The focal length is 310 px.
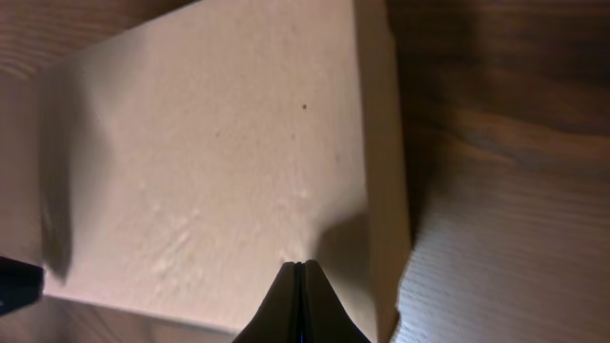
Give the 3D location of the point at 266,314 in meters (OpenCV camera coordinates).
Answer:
(-0.007, 0.030, 0.063)

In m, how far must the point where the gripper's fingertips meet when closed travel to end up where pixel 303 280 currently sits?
0.016

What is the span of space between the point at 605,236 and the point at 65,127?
287mm

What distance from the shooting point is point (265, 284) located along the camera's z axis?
11.4 centimetres

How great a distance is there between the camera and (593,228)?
15.4 centimetres

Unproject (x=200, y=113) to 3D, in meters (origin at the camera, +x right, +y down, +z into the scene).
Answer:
(-0.041, -0.023, 0.125)

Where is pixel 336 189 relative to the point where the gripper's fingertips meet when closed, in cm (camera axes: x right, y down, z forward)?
(1.2, -2.9, 0.7)

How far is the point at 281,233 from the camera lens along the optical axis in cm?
11.0

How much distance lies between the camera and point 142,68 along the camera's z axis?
14.1 centimetres

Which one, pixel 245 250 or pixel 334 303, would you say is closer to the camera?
pixel 334 303

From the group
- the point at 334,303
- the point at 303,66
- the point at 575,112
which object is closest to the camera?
the point at 334,303

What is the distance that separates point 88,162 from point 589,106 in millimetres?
256

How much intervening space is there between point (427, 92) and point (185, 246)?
15.6 centimetres

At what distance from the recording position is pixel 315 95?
4.13 inches

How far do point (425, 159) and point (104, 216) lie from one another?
0.586ft

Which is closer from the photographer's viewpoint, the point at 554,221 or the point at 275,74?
the point at 275,74

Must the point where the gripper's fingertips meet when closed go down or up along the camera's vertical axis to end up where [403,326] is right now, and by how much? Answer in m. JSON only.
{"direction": "down", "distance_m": 0.065}

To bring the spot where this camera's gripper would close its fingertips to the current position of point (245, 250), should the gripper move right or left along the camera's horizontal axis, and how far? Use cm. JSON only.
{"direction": "left", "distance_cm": 2.1}

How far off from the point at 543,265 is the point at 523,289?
17mm

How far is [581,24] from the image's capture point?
0.153 metres

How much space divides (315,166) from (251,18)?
0.200 feet

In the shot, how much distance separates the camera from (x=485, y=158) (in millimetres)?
173

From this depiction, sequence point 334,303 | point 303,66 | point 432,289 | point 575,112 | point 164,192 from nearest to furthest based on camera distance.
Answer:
1. point 334,303
2. point 303,66
3. point 164,192
4. point 575,112
5. point 432,289

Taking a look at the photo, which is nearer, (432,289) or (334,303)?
(334,303)

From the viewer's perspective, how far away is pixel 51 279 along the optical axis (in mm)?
173

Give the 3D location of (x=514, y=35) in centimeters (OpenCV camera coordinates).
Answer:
(11.4, -7.2, 16.5)

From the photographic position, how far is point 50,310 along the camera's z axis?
377mm
